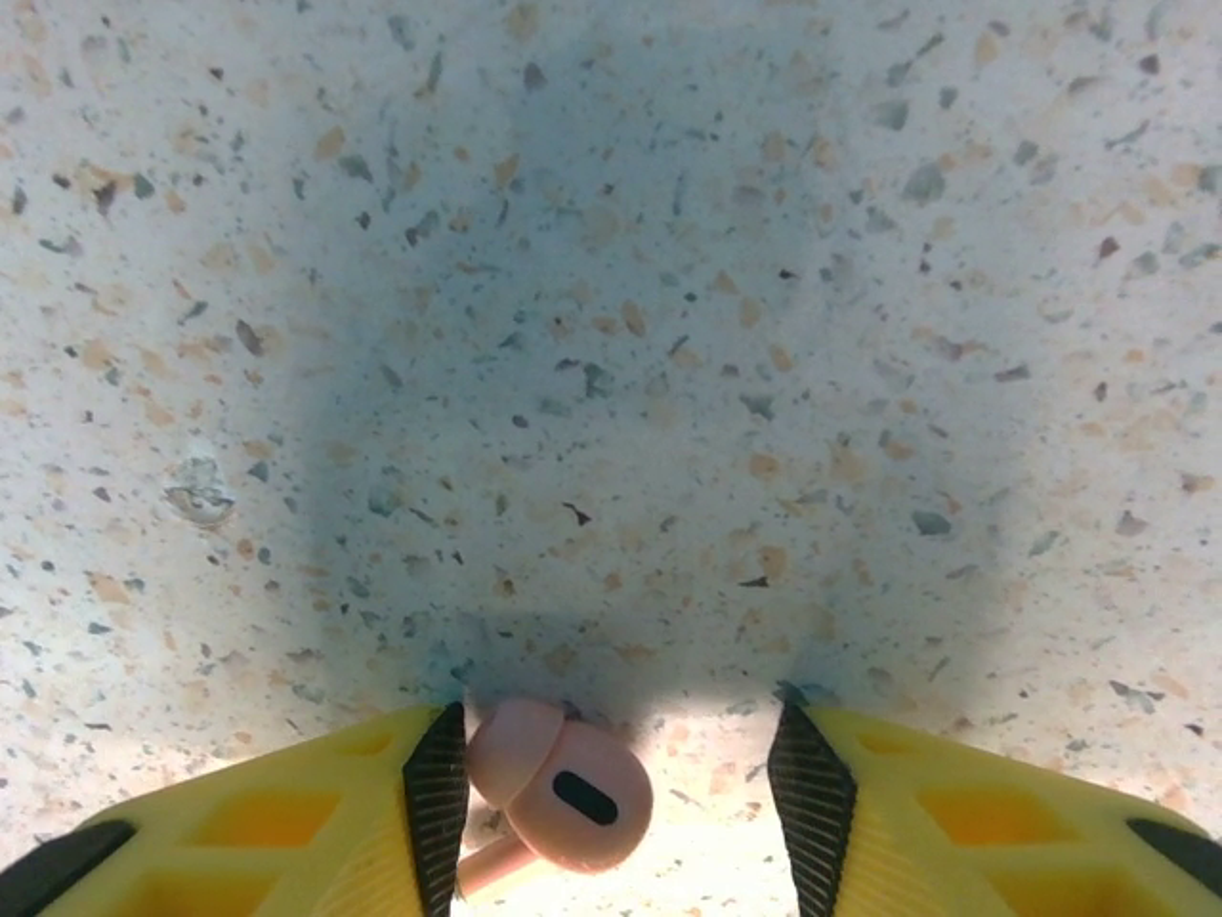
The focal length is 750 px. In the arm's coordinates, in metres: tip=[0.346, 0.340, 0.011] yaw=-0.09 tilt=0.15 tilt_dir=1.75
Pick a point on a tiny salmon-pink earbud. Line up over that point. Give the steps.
Tiny salmon-pink earbud: at (569, 788)
Where the gripper would land: (624, 743)
Offset right in the picture ≈ -0.006 m
Offset up in the picture ≈ -0.002 m
Picture right, in the arm's axes = (cos(yaw), sin(yaw)) = (cos(-0.09), sin(-0.09)) = (0.996, -0.090)
Picture up, in the arm's axes = (-sin(yaw), cos(yaw)) = (0.090, 0.996)
Move = offset right * picture right + offset up * picture up = -0.006 * (0.996, -0.090) + (-0.002) * (0.090, 0.996) = (-0.006, -0.001) m
Goal = tip + move = (0.346, 0.340) + (-0.006, -0.001) = (0.340, 0.339) m
Distance to move = sqrt((-0.006)^2 + (-0.001)^2) = 0.006 m
Lined up before moving (within 0.02 m)? 0.006 < 0.02, so yes
